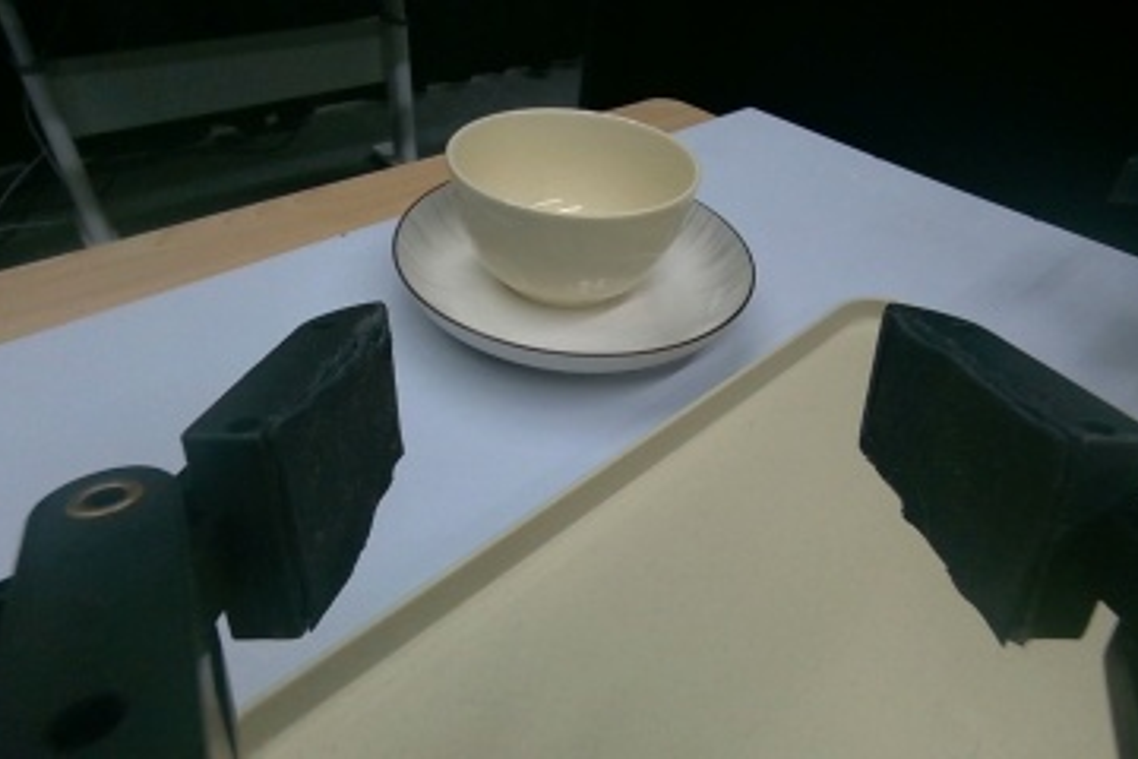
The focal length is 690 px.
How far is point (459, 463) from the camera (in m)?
0.276
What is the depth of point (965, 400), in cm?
8.6
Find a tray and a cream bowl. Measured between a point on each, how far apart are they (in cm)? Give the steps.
Tray: pixel (715, 611), depth ≈ 23.3 cm
Cream bowl: pixel (573, 181), depth ≈ 38.5 cm
Gap in the image plane ≈ 19.7 cm
Depth gap = 38.5 - 23.3 = 15.2 cm
Straight-line distance = √(gap in the image plane² + depth gap²) = √(19.7² + 15.2²) = 24.9 cm
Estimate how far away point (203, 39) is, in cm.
145.0
